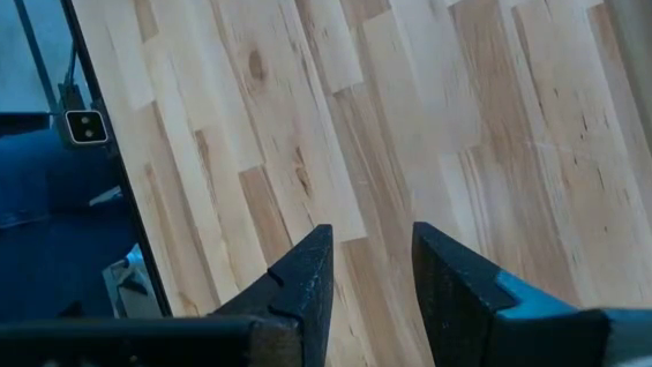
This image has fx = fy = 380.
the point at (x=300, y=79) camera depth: 37.6 cm.
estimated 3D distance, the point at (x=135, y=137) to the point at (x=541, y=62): 47.3 cm.
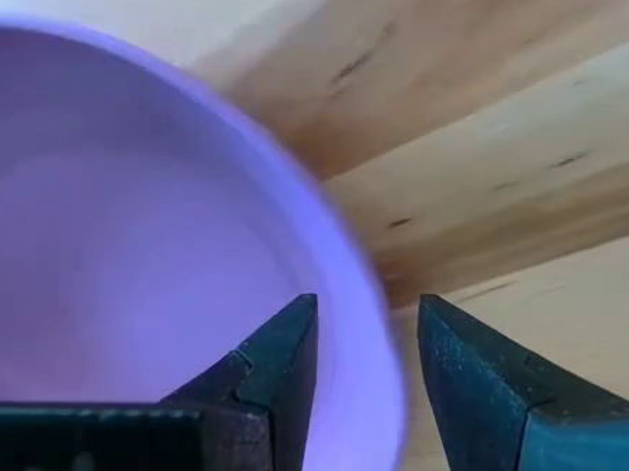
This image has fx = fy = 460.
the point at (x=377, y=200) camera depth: 12.3 cm.
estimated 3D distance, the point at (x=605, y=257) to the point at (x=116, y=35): 14.2 cm.
